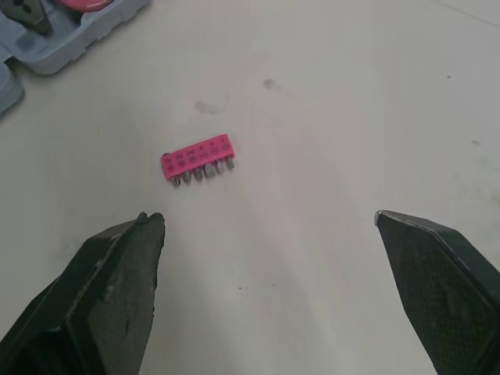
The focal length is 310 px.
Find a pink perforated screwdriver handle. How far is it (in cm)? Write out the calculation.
Location: (216, 148)
Edge pixels: (162, 168), (231, 144)
Apparent size = √((231 − 162)² + (168 − 144)²) = 73 px
True size ≈ 4.6 cm
Depth = focal length × true size / apparent size = 310 × 4.6 / 73 = 19.5 cm
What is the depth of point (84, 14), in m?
0.226
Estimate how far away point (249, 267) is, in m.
0.180
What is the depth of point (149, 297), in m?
0.083
